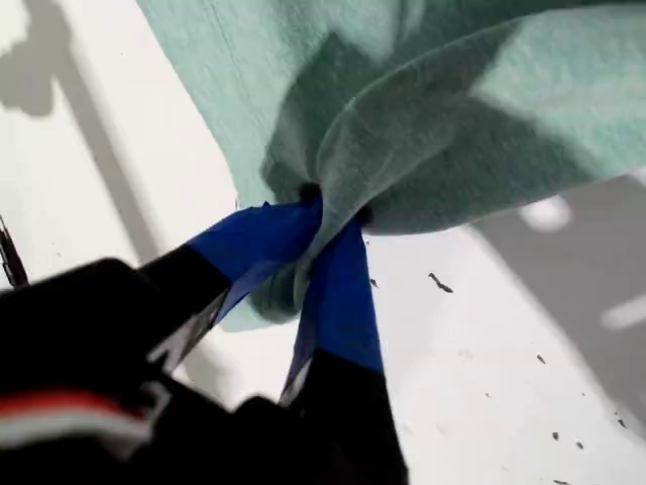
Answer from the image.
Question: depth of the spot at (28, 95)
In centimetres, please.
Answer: 29.0 cm or so.

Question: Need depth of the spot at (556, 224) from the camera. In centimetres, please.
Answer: Looks like 15.6 cm.

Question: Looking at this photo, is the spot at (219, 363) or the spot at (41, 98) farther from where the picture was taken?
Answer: That would be the spot at (219, 363).

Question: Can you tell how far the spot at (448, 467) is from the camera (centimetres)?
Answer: Estimated at 25.0 cm.

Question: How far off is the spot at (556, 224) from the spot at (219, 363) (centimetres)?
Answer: Somewhere around 24.1 cm.

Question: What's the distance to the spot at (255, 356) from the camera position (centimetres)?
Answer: I'd say 30.0 cm.

